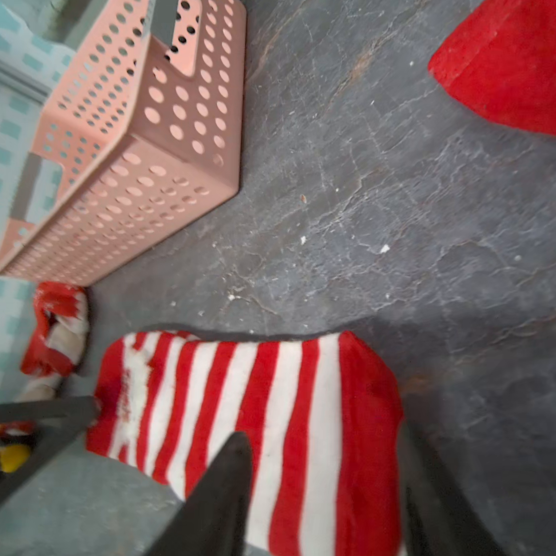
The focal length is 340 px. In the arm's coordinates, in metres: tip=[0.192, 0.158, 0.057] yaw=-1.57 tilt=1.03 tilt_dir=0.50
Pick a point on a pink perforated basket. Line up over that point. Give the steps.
Pink perforated basket: at (136, 146)
Spot straight below the gripper: (376, 449)
Offset right in the picture ~ -0.109 m
Offset up in the picture ~ 0.139 m
Picture right, in the arm's axes = (cos(yaw), sin(yaw)) = (cos(-1.57), sin(-1.57)) = (0.001, -1.000)
Picture up, in the arm's axes = (-sin(yaw), cos(yaw)) = (1.000, 0.001)
Move = offset right * picture right + offset up * picture up = -0.109 * (0.001, -1.000) + 0.139 * (1.000, 0.001) = (0.139, 0.109) m
Target = tip + move = (0.192, 0.158) + (0.139, 0.109) = (0.331, 0.267) m
Length of the move = sqrt(0.139**2 + 0.109**2) = 0.177 m
Lined up already (within 0.02 m)? 0.177 >= 0.02, so no
